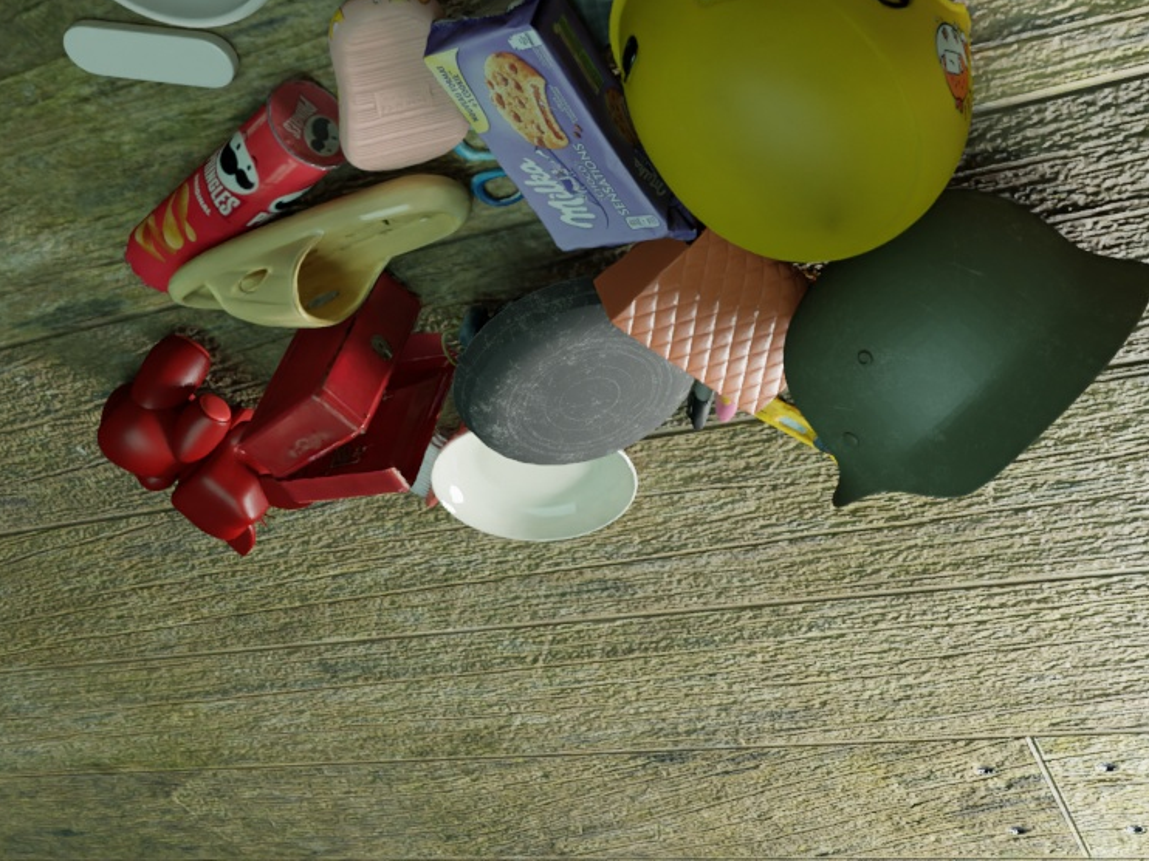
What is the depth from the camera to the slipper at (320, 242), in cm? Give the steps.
Edge pixels: (178, 303), (469, 194)
Physical size parallel to the image plane ≈ 24.1 cm
Size in the image = √((469 - 178)² + (303 - 194)²) = 311 px
Focal length ≈ 1420 px
Depth = focal length × physical size / size in the image = 1420 × 24.1 / 311 = 110.0 cm
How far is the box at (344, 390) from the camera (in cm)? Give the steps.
Edge pixels: (249, 467), (441, 337)
Physical size parallel to the image plane ≈ 19.0 cm
Size in the image = √((441 - 249)² + (467 - 337)²) = 232 px
Depth = focal length × physical size / size in the image = 1420 × 19.0 / 232 = 116.3 cm
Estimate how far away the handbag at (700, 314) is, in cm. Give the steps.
Edge pixels: (632, 247), (786, 388)
Physical size parallel to the image plane ≈ 15.2 cm
Size in the image = √((786 - 632)² + (388 - 247)²) = 209 px
Depth = focal length × physical size / size in the image = 1420 × 15.2 / 209 = 103.3 cm
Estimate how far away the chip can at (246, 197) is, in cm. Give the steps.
Edge pixels: (143, 283), (333, 95)
Physical size parallel to the image plane ≈ 20.7 cm
Size in the image = √((333 - 143)² + (283 - 95)²) = 267 px
Depth = focal length × physical size / size in the image = 1420 × 20.7 / 267 = 110.1 cm
